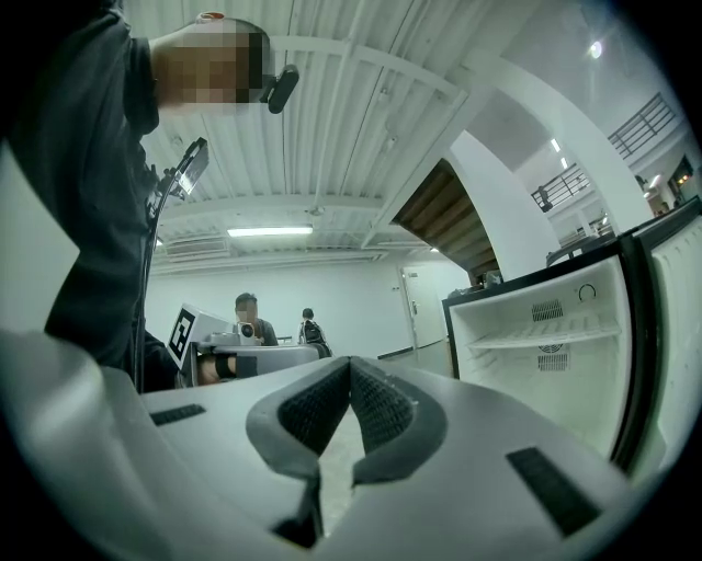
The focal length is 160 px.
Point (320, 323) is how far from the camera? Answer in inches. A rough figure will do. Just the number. 131
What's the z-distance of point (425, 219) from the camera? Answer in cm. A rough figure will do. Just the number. 259
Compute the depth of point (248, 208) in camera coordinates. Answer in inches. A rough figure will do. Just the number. 73
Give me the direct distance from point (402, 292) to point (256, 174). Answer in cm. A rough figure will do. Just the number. 372
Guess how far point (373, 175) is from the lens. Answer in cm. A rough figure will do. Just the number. 197
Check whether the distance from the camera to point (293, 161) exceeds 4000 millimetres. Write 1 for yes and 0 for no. 0
